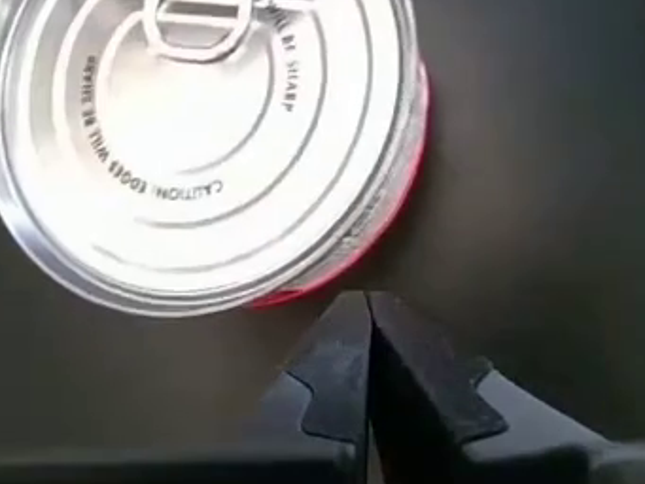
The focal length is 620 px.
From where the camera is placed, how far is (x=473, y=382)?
0.07 meters

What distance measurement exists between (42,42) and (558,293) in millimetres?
110

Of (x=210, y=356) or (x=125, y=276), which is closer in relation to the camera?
(x=125, y=276)

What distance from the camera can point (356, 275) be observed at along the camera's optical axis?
5.22 inches

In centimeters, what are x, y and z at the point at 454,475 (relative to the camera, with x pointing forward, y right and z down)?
(6.2, 1.3, 2.3)

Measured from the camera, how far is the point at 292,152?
0.10 metres

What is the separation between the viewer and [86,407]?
0.484ft

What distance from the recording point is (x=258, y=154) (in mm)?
102

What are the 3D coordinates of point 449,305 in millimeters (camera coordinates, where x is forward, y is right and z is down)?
(128, 26, 13)

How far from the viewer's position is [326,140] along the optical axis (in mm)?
100

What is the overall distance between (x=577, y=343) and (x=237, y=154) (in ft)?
0.24

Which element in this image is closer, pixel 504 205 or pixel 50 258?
pixel 50 258

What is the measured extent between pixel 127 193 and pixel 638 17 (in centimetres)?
10.5

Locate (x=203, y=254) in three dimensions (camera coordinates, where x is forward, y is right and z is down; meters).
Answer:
(0.102, -0.020, 0.002)

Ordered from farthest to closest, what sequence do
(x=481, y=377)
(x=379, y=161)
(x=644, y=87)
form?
(x=644, y=87), (x=379, y=161), (x=481, y=377)

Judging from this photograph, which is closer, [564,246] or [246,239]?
[246,239]

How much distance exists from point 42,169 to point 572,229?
101 mm

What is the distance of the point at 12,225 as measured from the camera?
107mm

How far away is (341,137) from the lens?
3.94 inches

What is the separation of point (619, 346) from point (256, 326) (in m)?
0.07

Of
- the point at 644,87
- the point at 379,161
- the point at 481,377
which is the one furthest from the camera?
the point at 644,87

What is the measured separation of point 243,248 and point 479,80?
6.4cm

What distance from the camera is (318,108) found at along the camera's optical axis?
0.10 m
